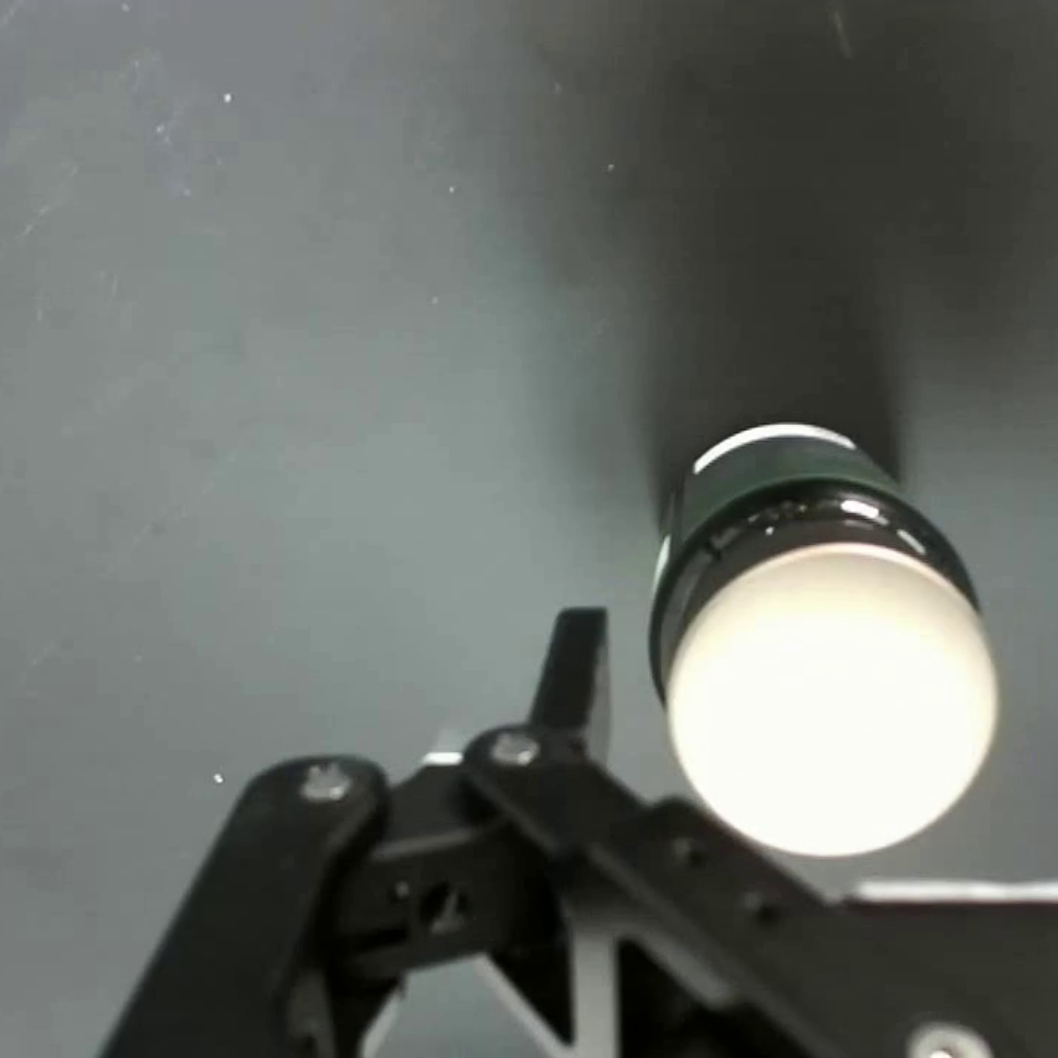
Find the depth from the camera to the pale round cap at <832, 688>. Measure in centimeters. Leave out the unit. 17.1
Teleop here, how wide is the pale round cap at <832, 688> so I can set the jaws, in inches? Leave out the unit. 2.1
